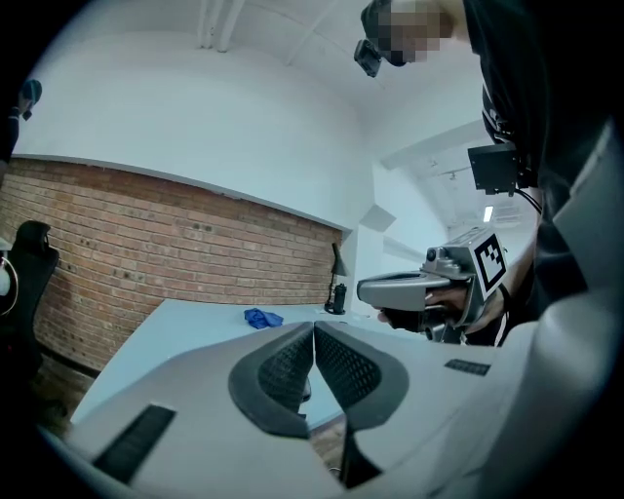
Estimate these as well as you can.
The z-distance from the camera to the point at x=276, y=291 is 38.6 inches.
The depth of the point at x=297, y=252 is 42.8 inches.
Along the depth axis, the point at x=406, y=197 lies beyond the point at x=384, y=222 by 31.1 inches.
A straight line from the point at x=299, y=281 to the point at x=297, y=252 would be 8.4 inches long.
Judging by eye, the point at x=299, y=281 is 42.8 inches from the camera.
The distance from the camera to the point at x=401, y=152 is 46.0 inches.
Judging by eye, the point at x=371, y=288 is 5.6 inches from the camera.
